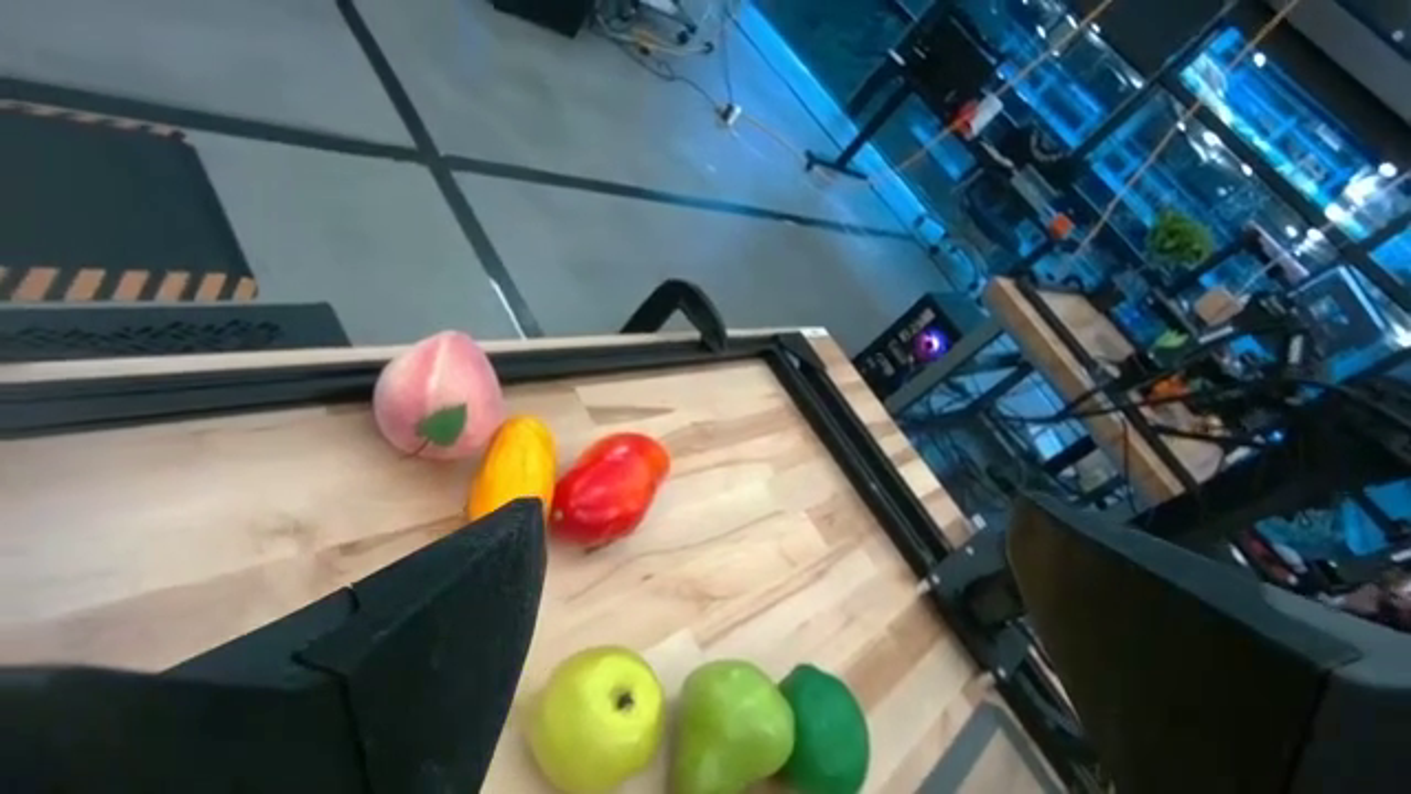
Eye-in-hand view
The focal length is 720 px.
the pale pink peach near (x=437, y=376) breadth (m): 0.077
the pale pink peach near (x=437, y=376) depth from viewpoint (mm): 437
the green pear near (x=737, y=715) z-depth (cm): 42.8
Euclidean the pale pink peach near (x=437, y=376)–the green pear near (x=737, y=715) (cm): 27.5
